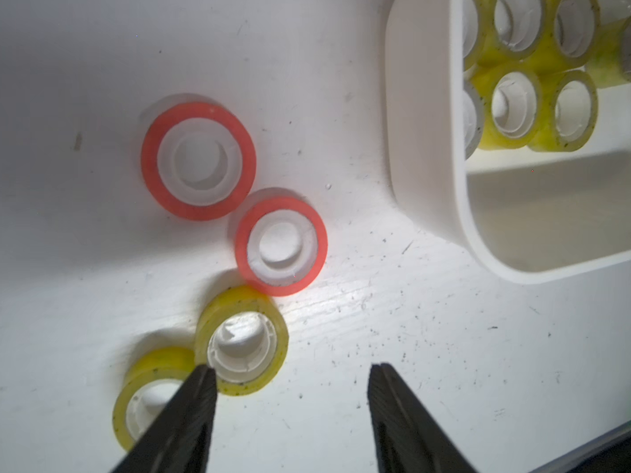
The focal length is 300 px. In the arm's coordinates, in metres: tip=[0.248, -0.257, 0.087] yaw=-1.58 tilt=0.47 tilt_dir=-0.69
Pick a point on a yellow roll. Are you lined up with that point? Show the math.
Yellow roll: at (566, 117)
Spot straight below the gripper: (260, 300)
Gap right in the picture ≈ 0.212 m
Gap up in the picture ≈ 0.095 m
Picture right, in the arm's axes = (cos(yaw), sin(yaw)) = (cos(-1.58), sin(-1.58)) = (-0.009, -1.000)
Picture up, in the arm's axes = (-sin(yaw), cos(yaw)) = (1.000, -0.009)
Move = gap right · picture right + gap up · picture up = 0.212 · (-0.009, -1.000) + 0.095 · (1.000, -0.009) = (0.093, -0.213) m
New position = tip + move = (0.248, -0.257) + (0.093, -0.213) = (0.341, -0.470) m
Distance to move = √(0.093² + (-0.213)²) = 0.232 m
Lined up (within 0.02 m)? 0.232 ≥ 0.02, so no
